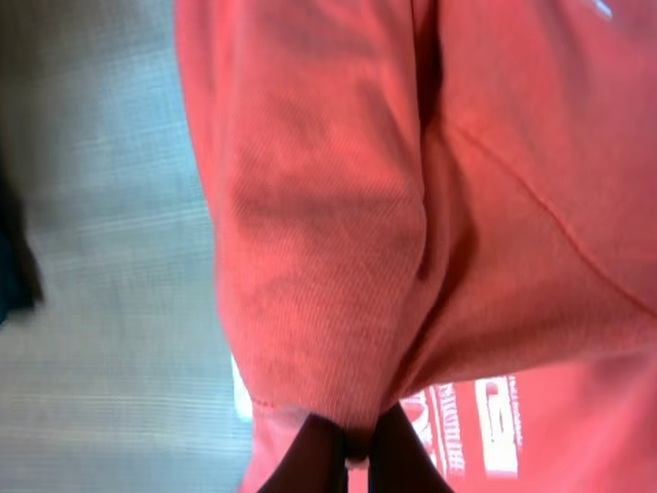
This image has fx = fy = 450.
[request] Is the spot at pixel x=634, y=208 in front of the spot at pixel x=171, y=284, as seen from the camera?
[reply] Yes
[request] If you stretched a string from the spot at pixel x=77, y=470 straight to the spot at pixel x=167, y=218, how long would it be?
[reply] Approximately 17.4 centimeters
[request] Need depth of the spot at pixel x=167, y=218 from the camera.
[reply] Approximately 21.3 centimeters
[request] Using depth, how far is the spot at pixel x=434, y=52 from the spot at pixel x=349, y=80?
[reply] Approximately 3.8 centimeters
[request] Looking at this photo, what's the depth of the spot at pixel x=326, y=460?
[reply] Approximately 6.3 centimeters
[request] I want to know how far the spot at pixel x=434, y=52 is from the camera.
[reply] Approximately 16.6 centimeters
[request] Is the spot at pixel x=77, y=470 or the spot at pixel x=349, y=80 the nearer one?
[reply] The spot at pixel x=349, y=80
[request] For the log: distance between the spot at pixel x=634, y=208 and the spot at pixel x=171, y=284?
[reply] Approximately 20.4 centimeters
